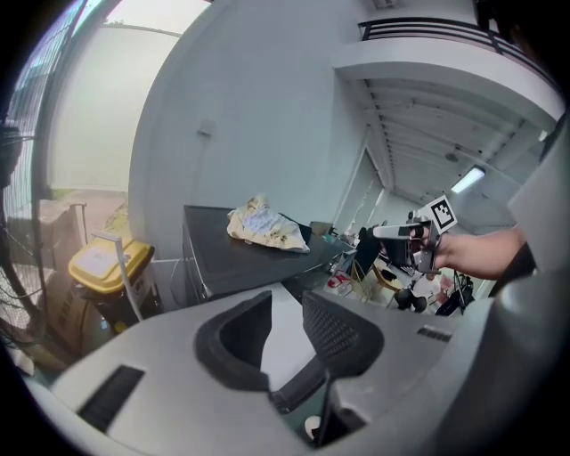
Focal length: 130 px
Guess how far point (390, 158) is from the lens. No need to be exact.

around 105 in

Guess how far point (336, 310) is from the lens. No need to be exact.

around 3 in

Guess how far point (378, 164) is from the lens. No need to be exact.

around 110 in

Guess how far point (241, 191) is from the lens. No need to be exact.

around 36 in

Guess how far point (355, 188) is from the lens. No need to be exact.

around 104 in

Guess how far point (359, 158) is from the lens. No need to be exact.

around 72 in

